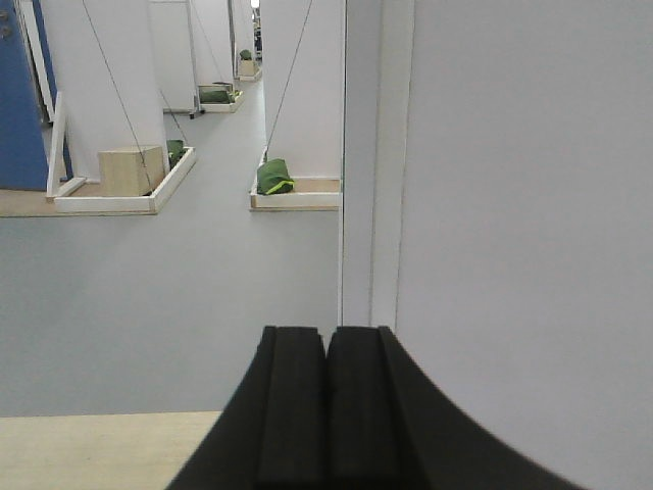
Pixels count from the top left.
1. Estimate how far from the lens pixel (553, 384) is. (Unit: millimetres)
Roughly 626 millimetres.
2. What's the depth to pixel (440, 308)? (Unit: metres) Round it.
Roughly 0.58 metres.
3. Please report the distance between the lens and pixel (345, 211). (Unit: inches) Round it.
Roughly 20 inches.
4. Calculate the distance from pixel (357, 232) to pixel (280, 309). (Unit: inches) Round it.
Roughly 56 inches.
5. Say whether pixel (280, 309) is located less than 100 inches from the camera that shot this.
Yes.
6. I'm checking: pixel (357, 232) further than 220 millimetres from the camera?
Yes.
